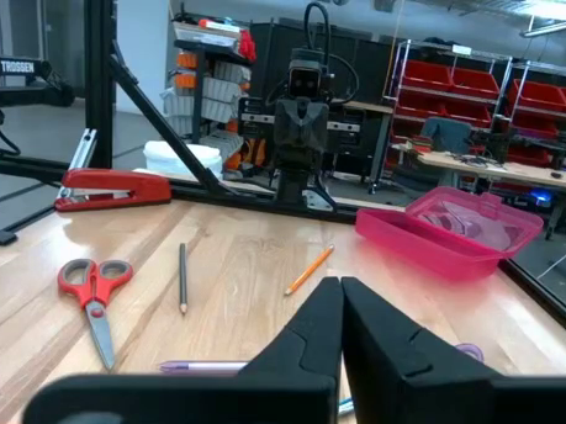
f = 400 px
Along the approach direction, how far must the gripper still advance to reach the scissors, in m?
About 0.304 metres
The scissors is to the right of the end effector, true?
No
